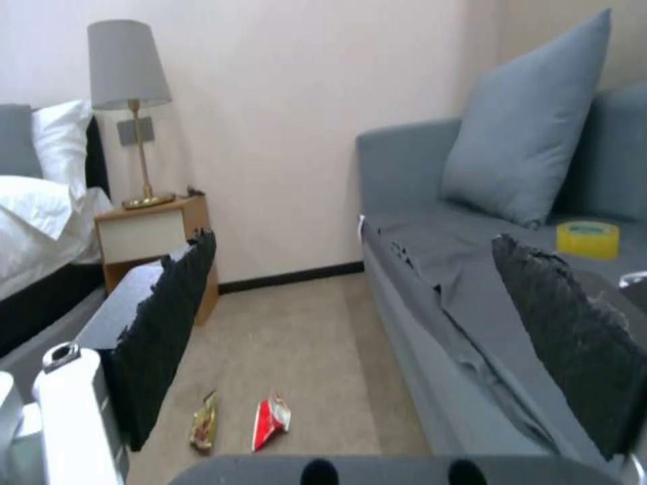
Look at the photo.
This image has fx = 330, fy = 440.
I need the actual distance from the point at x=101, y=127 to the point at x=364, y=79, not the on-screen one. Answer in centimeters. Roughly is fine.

Best guess: 139 cm.

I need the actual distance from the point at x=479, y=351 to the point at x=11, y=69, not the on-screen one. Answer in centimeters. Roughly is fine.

Best guess: 229 cm.

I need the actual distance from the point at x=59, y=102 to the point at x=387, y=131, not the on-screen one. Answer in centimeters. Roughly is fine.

Best guess: 169 cm.

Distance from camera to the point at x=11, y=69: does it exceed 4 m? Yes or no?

No

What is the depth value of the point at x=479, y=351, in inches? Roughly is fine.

20 in, roughly.

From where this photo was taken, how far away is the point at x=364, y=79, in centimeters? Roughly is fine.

Somewhere near 171 cm.

